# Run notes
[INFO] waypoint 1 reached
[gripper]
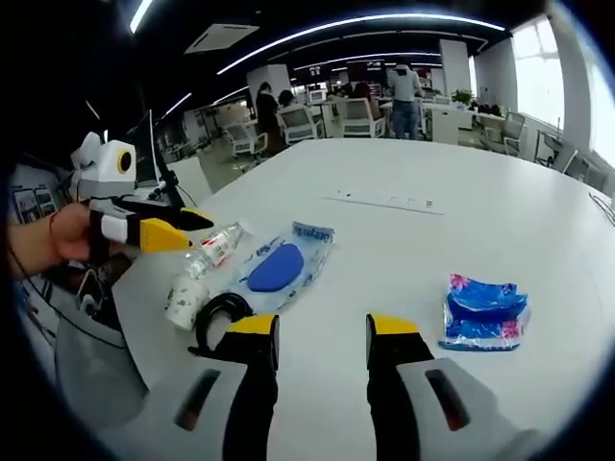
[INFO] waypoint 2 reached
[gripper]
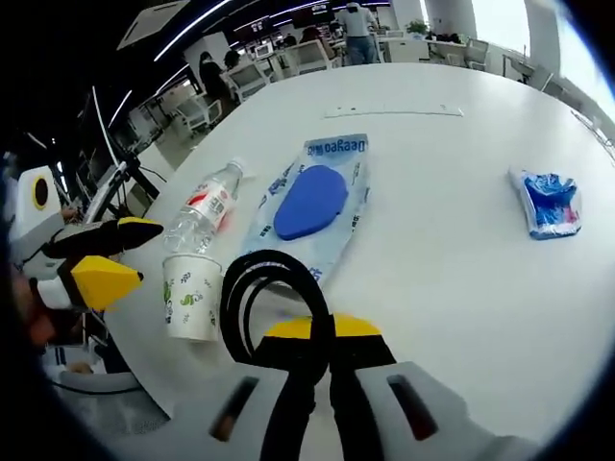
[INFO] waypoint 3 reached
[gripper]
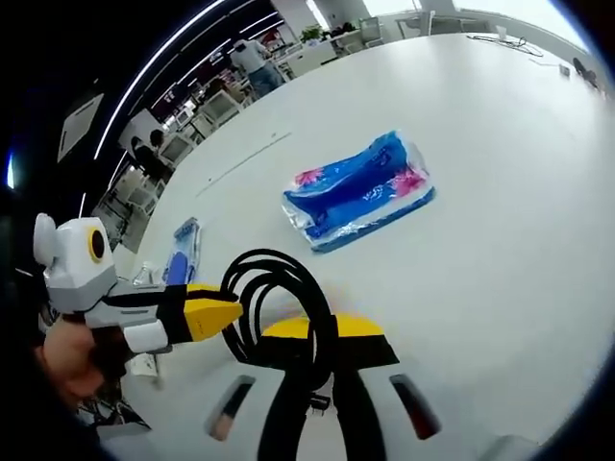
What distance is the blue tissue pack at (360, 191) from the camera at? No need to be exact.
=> It's about 19 cm away.
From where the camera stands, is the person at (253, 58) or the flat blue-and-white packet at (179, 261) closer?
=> The flat blue-and-white packet is the nearer one.
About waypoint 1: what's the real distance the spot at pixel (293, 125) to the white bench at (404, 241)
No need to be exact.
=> Close to 287 cm.
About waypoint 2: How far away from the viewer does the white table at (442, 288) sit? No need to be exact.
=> Somewhere near 14 cm.
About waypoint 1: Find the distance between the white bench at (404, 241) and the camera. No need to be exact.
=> It's 34 cm away.
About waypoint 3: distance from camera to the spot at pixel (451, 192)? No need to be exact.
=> Around 16 cm.
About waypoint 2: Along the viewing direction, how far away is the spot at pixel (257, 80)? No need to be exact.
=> Looks like 213 cm.
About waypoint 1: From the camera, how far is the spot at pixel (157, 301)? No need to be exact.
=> The spot at pixel (157, 301) sits about 30 cm away.
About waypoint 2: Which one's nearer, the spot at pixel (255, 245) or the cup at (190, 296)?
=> Pretty sure it's the cup at (190, 296).
